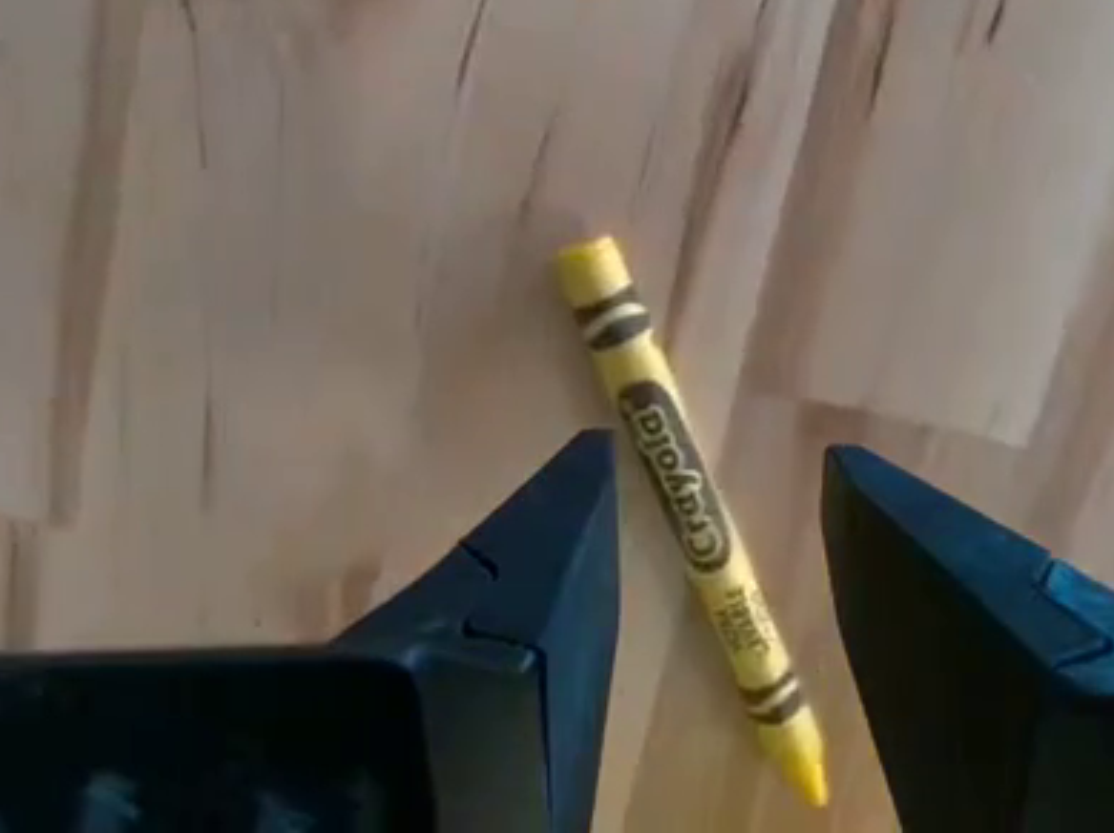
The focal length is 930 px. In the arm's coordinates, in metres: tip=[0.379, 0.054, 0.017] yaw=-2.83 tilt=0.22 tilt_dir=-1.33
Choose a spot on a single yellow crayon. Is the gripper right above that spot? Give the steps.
Single yellow crayon: pixel (685, 508)
Where the gripper would land: (727, 423)
Offset right in the picture ≈ -0.006 m
Offset up in the picture ≈ -0.012 m
Picture right, in the arm's axes = (cos(yaw), sin(yaw)) = (cos(-2.83), sin(-2.83)) = (-0.952, -0.307)
Picture up, in the arm's axes = (-sin(yaw), cos(yaw)) = (0.307, -0.952)
Move = offset right * picture right + offset up * picture up = -0.006 * (-0.952, -0.307) + (-0.012) * (0.307, -0.952) = (0.002, 0.013) m
Target = tip + move = (0.379, 0.054) + (0.002, 0.013) = (0.381, 0.067) m
Distance to move = sqrt(0.002^2 + 0.013^2) = 0.013 m
Lined up (within 0.02 m)? 0.013 < 0.02, so yes
